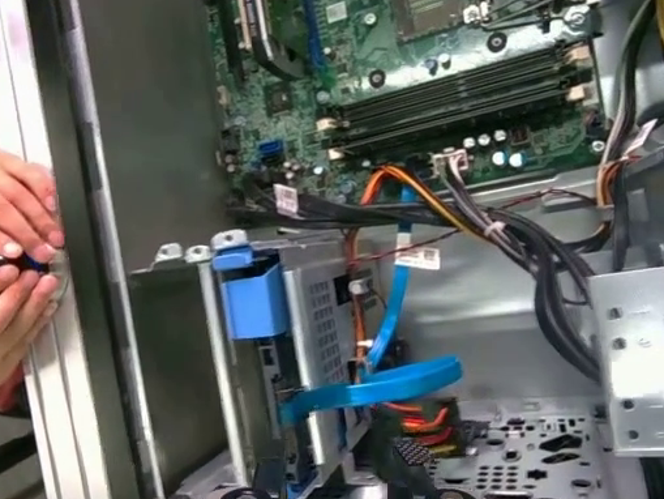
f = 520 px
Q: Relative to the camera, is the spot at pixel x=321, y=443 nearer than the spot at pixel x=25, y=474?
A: yes
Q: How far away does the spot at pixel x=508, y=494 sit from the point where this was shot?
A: About 0.240m from the camera.
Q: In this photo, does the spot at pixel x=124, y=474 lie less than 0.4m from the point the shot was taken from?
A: yes
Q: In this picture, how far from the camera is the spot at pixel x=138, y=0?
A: The spot at pixel x=138, y=0 sits about 0.303m away.
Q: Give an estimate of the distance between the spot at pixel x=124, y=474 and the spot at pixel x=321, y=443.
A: My estimate is 0.096m.
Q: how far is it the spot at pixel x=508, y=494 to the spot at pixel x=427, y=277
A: Estimated: 0.152m.
